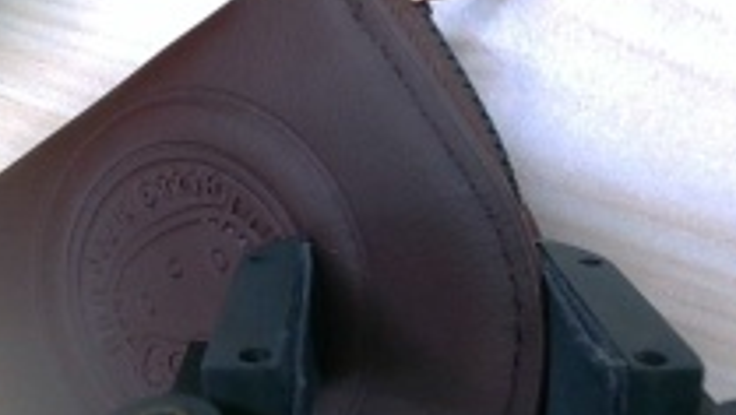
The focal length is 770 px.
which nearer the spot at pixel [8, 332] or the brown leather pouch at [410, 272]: brown leather pouch at [410, 272]
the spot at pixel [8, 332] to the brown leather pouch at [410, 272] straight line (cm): 7.2
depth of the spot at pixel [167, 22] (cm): 15.6
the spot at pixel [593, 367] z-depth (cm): 7.6
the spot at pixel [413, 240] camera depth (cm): 9.1
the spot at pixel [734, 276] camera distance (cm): 13.0
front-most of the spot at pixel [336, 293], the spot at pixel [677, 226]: spot at pixel [336, 293]
